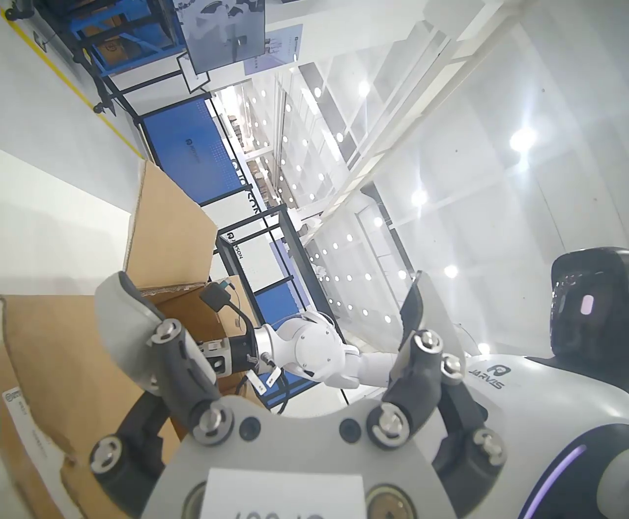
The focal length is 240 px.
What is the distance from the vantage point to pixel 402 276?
20.328 ft

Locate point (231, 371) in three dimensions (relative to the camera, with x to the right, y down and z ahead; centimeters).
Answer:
(-10.1, 15.6, 33.8)

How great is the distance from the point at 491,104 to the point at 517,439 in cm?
528.5

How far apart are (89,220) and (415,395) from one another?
57.9 cm

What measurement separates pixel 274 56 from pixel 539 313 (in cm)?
576.4

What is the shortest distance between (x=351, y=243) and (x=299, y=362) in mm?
7020

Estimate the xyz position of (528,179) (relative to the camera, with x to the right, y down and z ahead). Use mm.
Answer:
(3615, -1337, 3483)

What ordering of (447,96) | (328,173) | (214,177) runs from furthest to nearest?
(328,173) → (447,96) → (214,177)

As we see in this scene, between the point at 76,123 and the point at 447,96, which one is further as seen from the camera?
the point at 447,96

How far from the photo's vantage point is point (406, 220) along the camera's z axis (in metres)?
5.663

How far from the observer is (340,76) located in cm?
449.4

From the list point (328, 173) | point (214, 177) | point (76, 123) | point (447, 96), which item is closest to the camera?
point (76, 123)

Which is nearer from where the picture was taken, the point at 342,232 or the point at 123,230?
the point at 123,230

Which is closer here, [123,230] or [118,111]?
[123,230]

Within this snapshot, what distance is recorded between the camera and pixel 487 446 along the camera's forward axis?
62mm

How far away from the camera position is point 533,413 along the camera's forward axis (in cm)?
29.6

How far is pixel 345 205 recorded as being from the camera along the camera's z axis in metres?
7.026

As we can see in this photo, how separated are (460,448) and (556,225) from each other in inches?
200.29

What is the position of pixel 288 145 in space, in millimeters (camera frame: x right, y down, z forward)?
(-321, -3061, 6026)

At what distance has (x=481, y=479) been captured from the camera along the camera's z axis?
5.7 cm

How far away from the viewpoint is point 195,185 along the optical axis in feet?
10.234

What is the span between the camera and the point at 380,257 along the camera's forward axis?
6.508 m

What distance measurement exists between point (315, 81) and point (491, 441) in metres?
6.157
